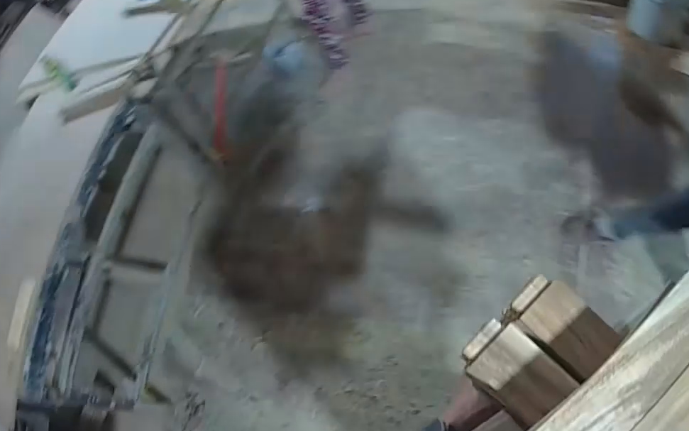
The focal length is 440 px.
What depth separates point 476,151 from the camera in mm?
1877

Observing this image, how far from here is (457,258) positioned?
1627 mm

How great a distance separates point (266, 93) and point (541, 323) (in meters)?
2.199

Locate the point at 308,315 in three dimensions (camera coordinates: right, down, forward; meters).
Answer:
(-0.146, 0.386, 1.685)

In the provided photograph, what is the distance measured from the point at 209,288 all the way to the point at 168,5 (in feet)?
4.143

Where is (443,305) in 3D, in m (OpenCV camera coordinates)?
(0.357, 0.324, 1.520)

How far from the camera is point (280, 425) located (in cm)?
151.0

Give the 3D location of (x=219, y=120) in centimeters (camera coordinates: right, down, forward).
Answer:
(-66.4, -50.9, 220.0)

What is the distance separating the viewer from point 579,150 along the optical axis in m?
1.632

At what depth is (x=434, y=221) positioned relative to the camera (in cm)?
175.7

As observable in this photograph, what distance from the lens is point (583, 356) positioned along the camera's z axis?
27.6 centimetres

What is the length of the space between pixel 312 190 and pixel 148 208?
2.635 ft

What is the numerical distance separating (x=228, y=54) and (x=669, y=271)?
241.0 cm

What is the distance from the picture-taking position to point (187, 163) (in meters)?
2.082

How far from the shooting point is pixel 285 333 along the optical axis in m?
1.656

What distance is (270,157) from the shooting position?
2.105 meters

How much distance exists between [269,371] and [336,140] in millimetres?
1120
